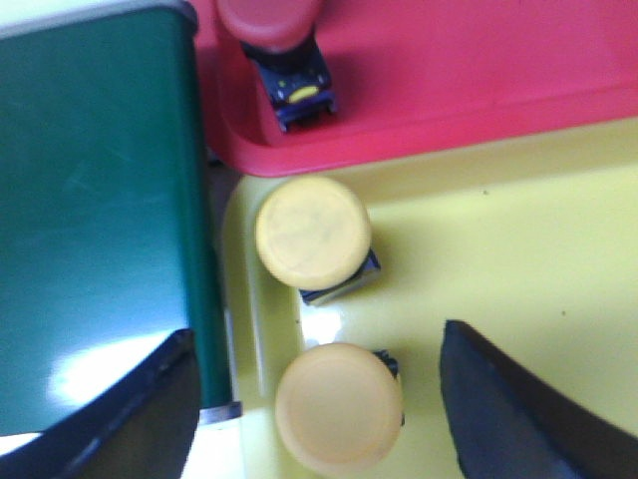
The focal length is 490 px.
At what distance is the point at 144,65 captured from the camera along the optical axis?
0.615 feet

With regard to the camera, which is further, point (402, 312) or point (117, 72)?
point (402, 312)

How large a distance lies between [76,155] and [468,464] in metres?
0.163

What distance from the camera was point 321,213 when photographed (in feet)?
0.525

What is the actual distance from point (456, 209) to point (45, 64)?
18.4 cm

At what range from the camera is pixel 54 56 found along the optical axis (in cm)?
19.1

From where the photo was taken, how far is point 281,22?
6.87 inches

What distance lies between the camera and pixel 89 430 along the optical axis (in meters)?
0.074

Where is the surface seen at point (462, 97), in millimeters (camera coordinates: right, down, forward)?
(73, -65, 245)

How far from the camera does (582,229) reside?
0.736ft

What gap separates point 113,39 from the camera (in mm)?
190

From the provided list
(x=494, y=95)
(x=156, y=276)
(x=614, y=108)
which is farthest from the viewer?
(x=494, y=95)

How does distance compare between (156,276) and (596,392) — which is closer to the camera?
(156,276)

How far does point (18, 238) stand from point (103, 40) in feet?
0.265

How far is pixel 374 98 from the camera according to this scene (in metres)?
0.250

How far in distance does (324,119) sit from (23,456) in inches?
8.06

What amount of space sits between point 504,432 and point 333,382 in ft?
0.242

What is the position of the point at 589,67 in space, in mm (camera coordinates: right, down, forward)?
(133, -78, 241)

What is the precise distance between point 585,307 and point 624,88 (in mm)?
94

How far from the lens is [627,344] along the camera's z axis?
0.212m

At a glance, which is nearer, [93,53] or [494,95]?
[93,53]

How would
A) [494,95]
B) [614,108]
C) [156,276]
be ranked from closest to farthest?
[156,276] < [614,108] < [494,95]

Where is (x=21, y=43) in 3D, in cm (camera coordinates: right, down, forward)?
(-11.5, -7.2, 19.4)
